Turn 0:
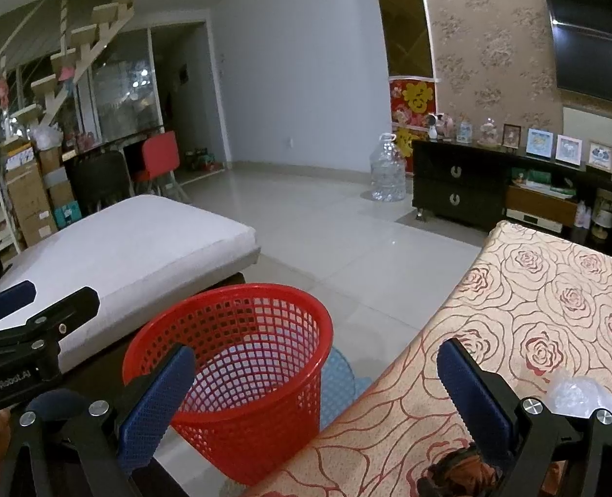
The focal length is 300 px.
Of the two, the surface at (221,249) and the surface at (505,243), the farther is the surface at (221,249).
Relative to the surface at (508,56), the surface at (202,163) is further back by 2794 millimetres.
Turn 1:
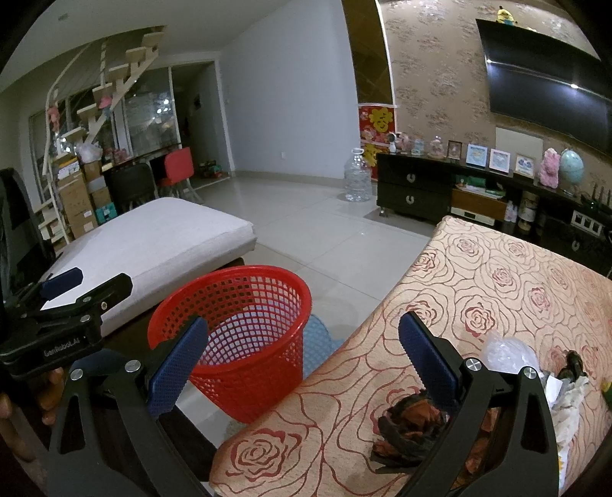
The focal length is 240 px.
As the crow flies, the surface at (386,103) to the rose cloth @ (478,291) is 1760 millimetres.
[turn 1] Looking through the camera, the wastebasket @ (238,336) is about 388 millimetres away.
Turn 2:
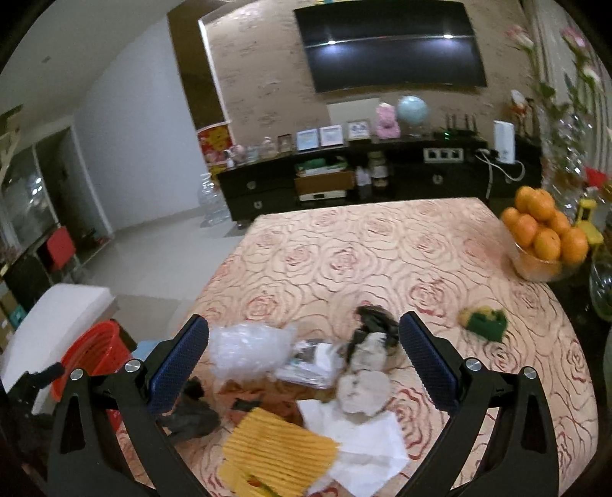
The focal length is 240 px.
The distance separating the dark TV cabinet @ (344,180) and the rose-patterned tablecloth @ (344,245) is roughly 990 millimetres.
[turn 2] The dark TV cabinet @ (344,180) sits 1356 millimetres from the camera.
